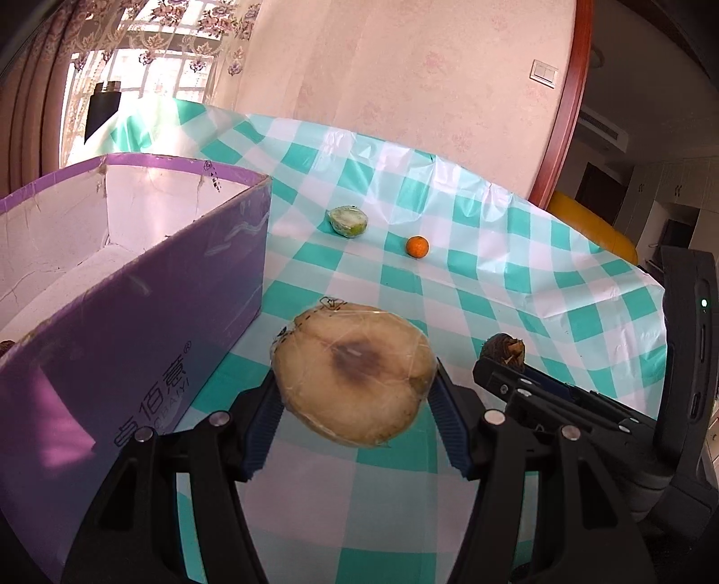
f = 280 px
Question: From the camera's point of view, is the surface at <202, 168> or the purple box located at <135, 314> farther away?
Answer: the surface at <202, 168>

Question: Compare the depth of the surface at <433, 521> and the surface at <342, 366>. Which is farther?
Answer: the surface at <433, 521>

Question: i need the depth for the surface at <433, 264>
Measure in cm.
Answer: 44.3 cm

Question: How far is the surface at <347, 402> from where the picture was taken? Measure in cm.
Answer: 9.1 cm

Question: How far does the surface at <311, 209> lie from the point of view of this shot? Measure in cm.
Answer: 43.0 cm

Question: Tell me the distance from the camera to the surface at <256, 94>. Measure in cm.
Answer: 79.7 cm

